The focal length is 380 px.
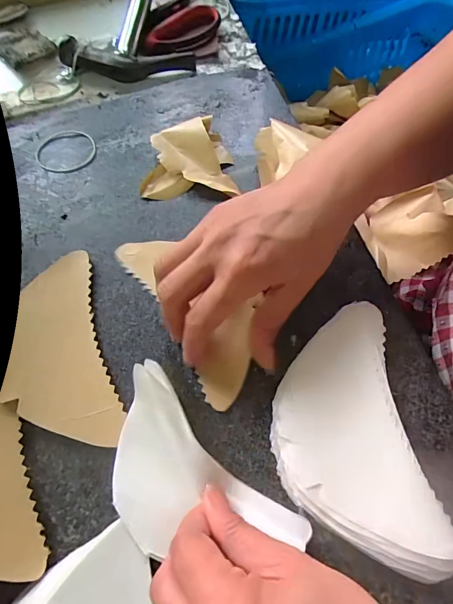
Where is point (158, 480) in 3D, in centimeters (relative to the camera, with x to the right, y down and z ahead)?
(-4.2, 11.1, 23.8)

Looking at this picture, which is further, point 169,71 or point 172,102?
point 169,71

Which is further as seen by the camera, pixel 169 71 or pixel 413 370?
pixel 169 71

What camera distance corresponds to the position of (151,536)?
0.735ft

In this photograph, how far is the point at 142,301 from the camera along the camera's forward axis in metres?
0.30

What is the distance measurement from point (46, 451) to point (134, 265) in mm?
146

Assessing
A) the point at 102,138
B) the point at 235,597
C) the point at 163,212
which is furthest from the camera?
the point at 102,138

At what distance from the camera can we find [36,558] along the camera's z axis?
221 mm

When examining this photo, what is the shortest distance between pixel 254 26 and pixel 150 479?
25.72 inches

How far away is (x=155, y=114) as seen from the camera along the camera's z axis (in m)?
0.38

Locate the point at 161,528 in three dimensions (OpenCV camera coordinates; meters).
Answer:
(-0.039, 0.134, 0.227)

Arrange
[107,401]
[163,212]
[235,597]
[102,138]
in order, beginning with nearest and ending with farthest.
[235,597] → [107,401] → [163,212] → [102,138]

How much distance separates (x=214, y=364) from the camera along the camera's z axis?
0.896 ft

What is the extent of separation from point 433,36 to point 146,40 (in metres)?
0.51

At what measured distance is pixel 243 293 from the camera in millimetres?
225

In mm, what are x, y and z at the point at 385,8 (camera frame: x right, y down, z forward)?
(250, -461, 603)

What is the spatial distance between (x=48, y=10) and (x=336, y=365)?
0.54 m

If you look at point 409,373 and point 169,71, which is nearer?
point 409,373

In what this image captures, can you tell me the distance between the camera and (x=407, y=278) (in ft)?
1.22

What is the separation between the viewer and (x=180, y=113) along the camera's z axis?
1.245 ft

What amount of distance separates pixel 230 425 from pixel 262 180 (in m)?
0.21

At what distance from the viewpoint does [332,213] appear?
235mm

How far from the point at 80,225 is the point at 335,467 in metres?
0.27
